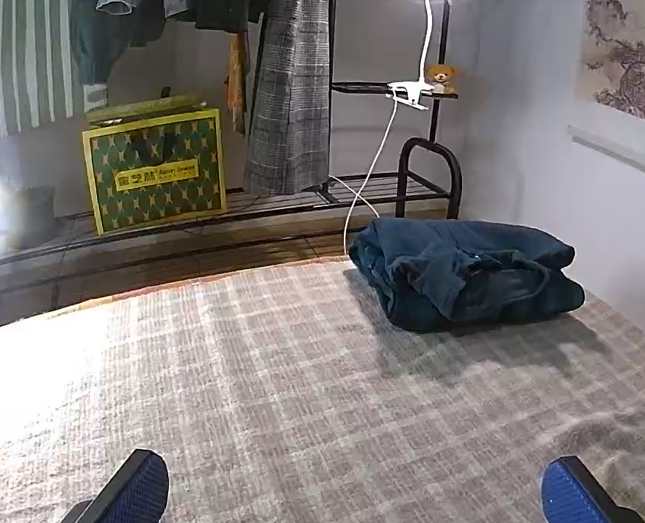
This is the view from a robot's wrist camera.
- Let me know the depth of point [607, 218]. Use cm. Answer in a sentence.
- The z-distance from the camera to point [607, 218] is 117.6 centimetres.
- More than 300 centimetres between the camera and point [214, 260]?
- No
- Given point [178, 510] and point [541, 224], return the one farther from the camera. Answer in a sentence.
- Ranking point [178, 510] and point [541, 224] by depth, the farther comes out as point [541, 224].
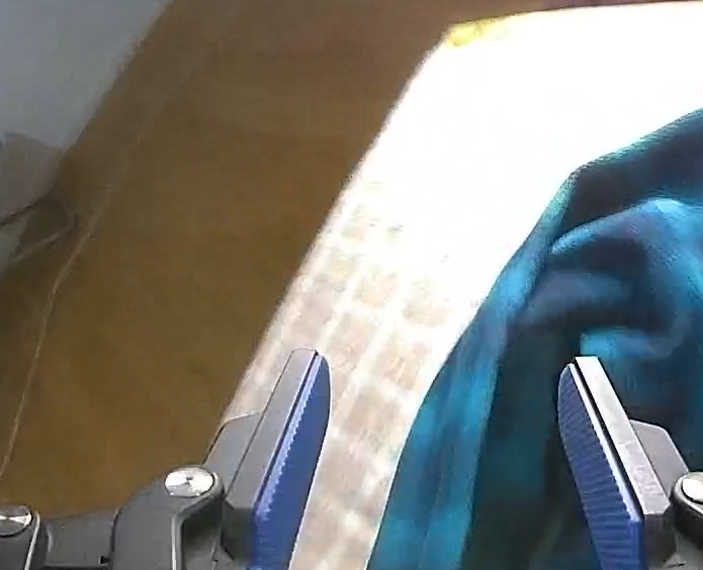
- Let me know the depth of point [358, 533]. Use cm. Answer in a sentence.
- The z-distance from the camera to point [358, 533] is 33.2 centimetres.
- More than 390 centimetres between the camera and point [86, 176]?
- No
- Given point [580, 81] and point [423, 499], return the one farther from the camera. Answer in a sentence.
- Ranking point [580, 81] and point [423, 499] by depth, the farther comes out as point [580, 81].
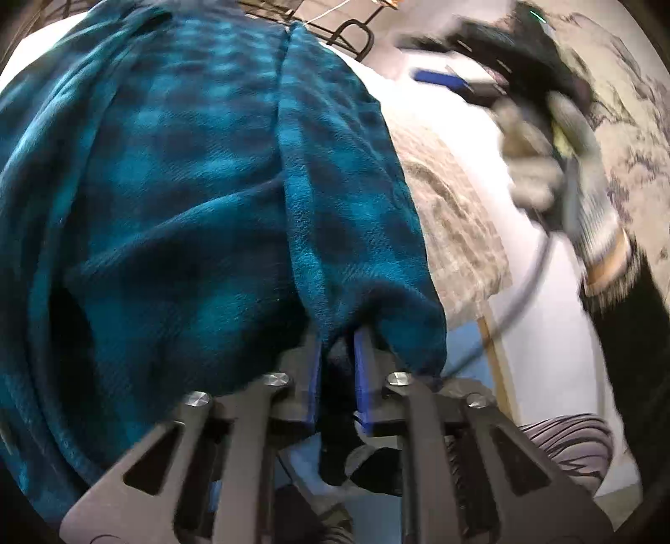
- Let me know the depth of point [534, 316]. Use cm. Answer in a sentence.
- The z-distance from the camera to point [534, 316] is 85.7 centimetres.
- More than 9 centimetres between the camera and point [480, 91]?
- Yes
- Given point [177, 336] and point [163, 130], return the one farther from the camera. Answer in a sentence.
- Ranking point [177, 336] and point [163, 130] by depth, the farther comes out as point [163, 130].
